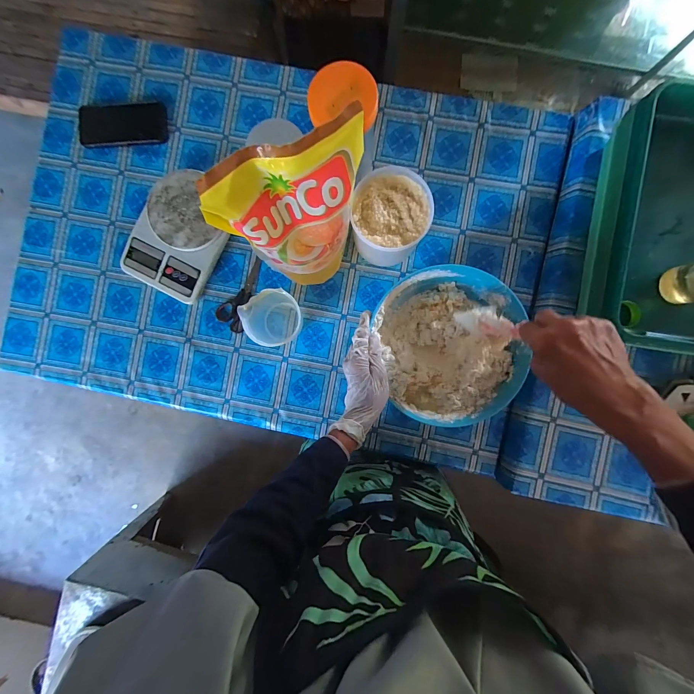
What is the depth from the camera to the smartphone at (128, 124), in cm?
57.6
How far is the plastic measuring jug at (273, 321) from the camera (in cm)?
52.8
